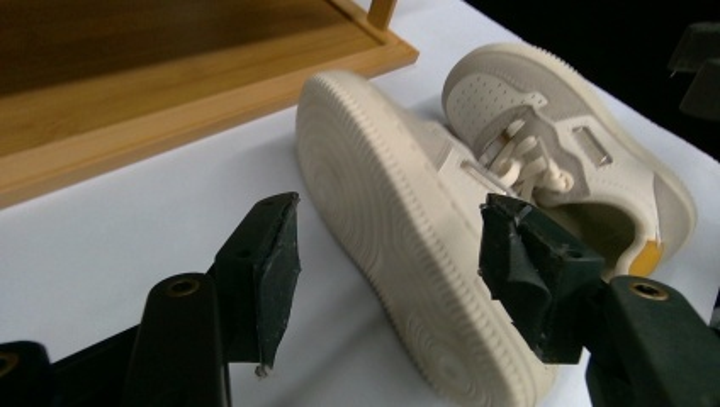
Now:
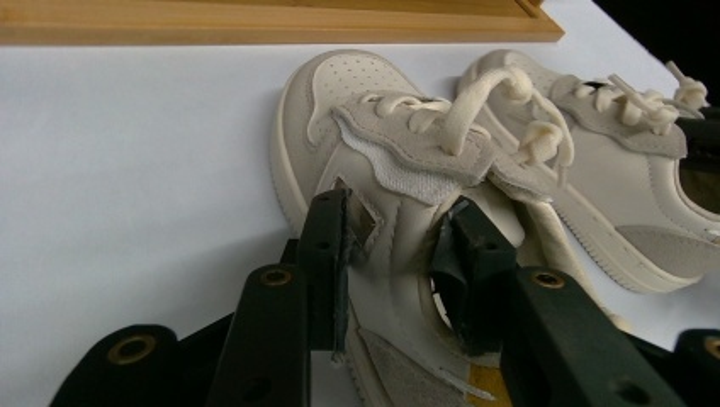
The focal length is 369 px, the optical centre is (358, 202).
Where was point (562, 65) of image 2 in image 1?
[424, 89]
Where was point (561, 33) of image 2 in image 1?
[415, 53]
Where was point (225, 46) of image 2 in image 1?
out of view
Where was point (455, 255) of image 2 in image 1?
on the gripper
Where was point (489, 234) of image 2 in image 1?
on the gripper
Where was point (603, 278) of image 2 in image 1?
hidden
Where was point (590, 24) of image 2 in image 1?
[455, 26]
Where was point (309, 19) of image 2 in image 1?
[69, 154]
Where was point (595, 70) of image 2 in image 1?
hidden
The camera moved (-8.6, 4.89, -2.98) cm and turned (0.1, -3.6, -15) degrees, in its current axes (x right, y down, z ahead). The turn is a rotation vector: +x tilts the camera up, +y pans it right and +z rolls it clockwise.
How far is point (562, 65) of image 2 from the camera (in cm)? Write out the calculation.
In image 1: (424, 89)
Lens distortion: small
With the camera's turn undone = (424, 89) rotated by (-0.1, 3.6, 15) degrees = (475, 112)
Shift in x = 475 - 562 = -87 px
Pixels from centre = 475 - 358 = 117 px
Depth = (focal length * move right - pixels from centre * move ahead) / shift = (369 * (-8.6) - 117 * (-2.98)) / (-87) = (-3173.4 - (-348.66)) / (-87) = -2824.74 / (-87) = 32.5 cm
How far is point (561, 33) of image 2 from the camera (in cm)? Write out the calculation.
In image 1: (415, 53)
Lens distortion: small
With the camera's turn undone = (415, 53) rotated by (-0.1, 3.6, 15) degrees = (476, 75)
Shift in x = 476 - 561 = -85 px
Pixels from centre = 476 - 358 = 118 px
Depth = (focal length * move right - pixels from centre * move ahead) / shift = (369 * (-8.6) - 118 * (-2.98)) / (-85) = (-3173.4 - (-351.64)) / (-85) = -2821.76 / (-85) = 33.2 cm
